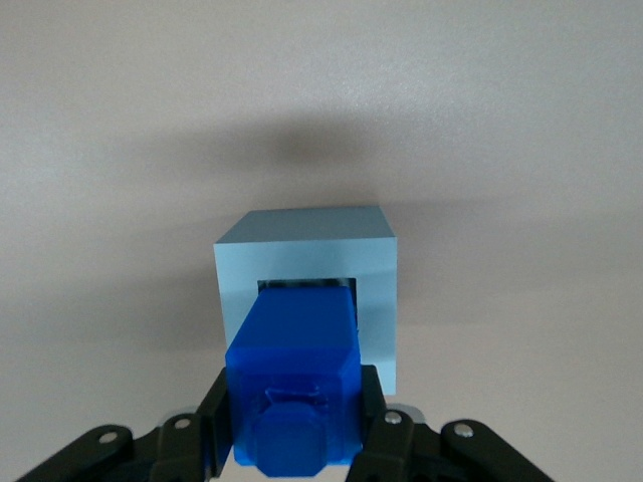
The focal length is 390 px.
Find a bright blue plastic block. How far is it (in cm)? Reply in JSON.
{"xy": [294, 388], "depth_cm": 13.1}
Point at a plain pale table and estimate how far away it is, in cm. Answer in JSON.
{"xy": [501, 121], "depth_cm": 24.7}
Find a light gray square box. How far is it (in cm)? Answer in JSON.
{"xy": [306, 264], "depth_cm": 19.4}
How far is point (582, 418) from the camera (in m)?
0.30
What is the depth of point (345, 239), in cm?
19.0
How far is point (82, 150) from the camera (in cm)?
25.9
